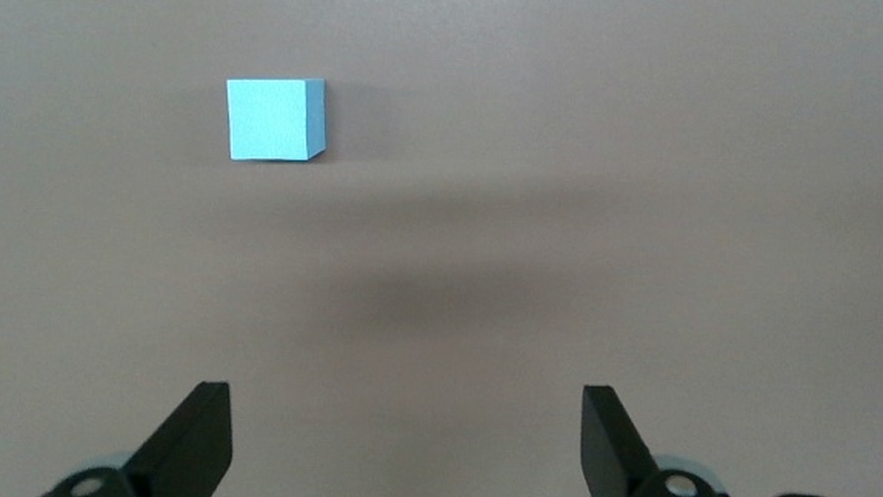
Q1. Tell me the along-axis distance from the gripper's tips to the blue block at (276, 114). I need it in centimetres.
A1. 28.4 cm

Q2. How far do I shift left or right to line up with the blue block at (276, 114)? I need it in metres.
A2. left: 0.116 m

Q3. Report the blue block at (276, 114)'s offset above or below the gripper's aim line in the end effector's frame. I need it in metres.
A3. up: 0.080 m

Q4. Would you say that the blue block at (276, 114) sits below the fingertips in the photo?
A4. no

